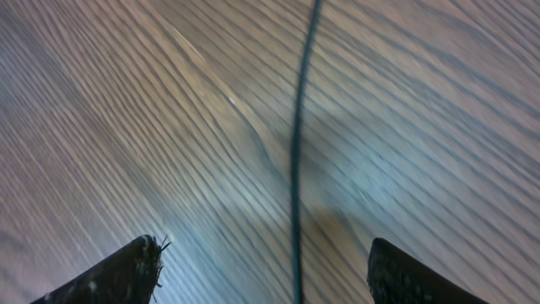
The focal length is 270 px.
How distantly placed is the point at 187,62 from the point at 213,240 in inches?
4.24

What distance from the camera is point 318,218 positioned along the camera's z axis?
0.150 m

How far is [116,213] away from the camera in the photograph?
167 mm

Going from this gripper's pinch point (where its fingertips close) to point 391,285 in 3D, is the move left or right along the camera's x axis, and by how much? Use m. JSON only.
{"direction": "right", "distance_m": 0.036}

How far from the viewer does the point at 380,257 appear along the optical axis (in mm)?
85

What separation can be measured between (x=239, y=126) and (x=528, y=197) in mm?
155

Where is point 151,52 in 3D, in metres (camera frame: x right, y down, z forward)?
(-0.073, -0.062, 0.171)

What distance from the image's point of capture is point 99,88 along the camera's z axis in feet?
0.572

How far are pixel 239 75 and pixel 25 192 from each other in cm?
15.8

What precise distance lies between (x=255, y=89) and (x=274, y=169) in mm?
48

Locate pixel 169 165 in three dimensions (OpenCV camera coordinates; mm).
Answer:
(-59, 9, 164)

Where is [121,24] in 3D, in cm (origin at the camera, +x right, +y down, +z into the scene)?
(-9.4, -8.1, 17.6)

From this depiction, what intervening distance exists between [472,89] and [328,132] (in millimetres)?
79

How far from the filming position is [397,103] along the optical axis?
0.489 ft

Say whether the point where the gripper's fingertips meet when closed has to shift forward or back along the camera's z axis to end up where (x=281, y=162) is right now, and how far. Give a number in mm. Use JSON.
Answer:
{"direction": "forward", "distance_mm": 60}

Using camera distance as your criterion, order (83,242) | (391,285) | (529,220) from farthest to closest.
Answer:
1. (83,242)
2. (529,220)
3. (391,285)

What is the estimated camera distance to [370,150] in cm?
14.9

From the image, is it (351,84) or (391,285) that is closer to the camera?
(391,285)

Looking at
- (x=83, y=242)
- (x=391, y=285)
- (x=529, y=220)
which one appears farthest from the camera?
(x=83, y=242)

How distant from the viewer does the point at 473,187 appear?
141 mm

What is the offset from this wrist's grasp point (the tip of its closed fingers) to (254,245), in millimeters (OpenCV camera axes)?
(-7, 18, 59)

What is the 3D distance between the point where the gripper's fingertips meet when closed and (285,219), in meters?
0.059

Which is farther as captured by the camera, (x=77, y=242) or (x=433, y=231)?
(x=77, y=242)

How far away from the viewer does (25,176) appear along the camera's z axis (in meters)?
0.177

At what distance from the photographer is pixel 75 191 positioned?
171mm

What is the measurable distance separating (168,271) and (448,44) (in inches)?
8.00
